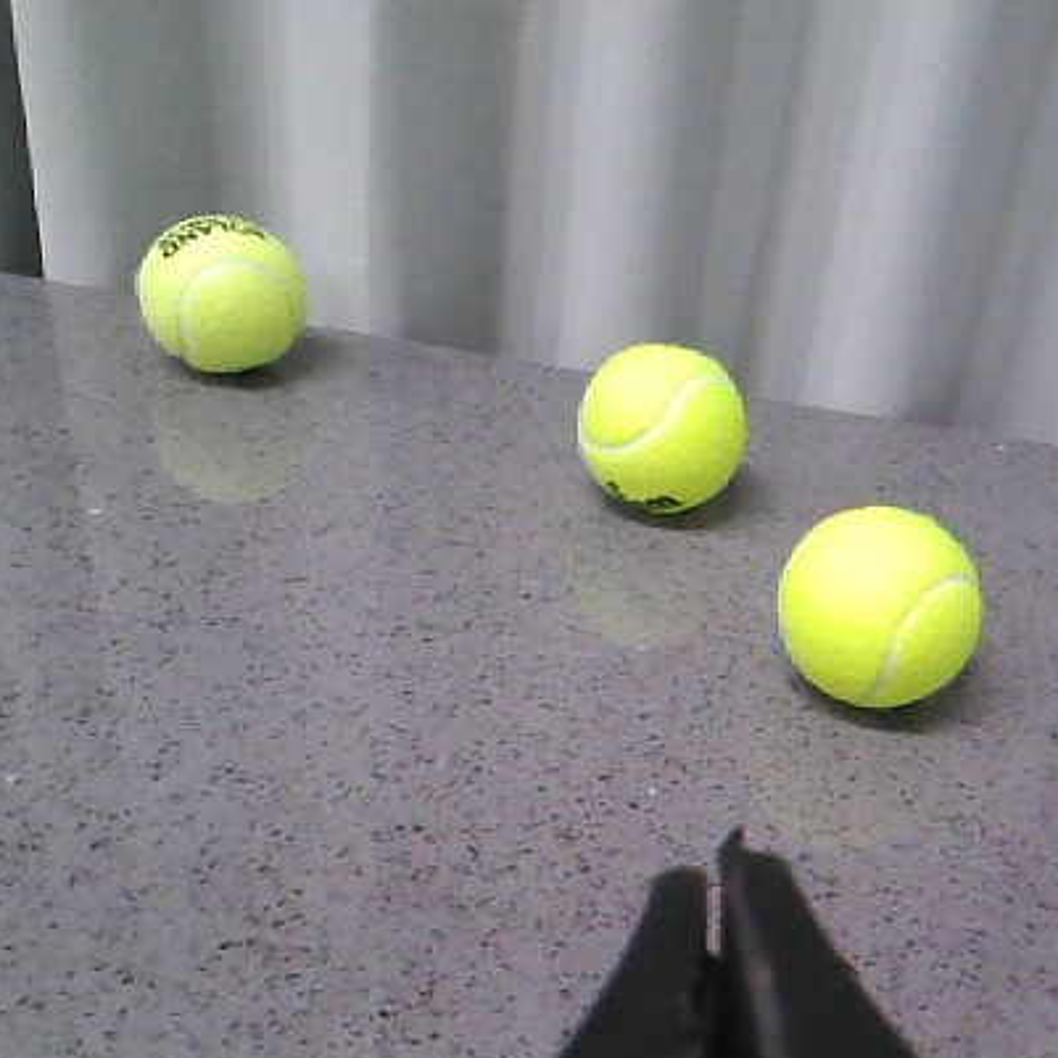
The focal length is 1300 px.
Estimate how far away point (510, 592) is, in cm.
46.7
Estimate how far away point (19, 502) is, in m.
0.47
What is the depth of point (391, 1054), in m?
0.30
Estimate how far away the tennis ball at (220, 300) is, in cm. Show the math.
Actual span ≈ 6.4 cm
Edges: (220, 217), (220, 370)
Span in pixels = 370 − 217 = 153 px
Depth = focal length × actual span ÷ span in pixels = 1300 × 6.4 ÷ 153 = 54.4 cm
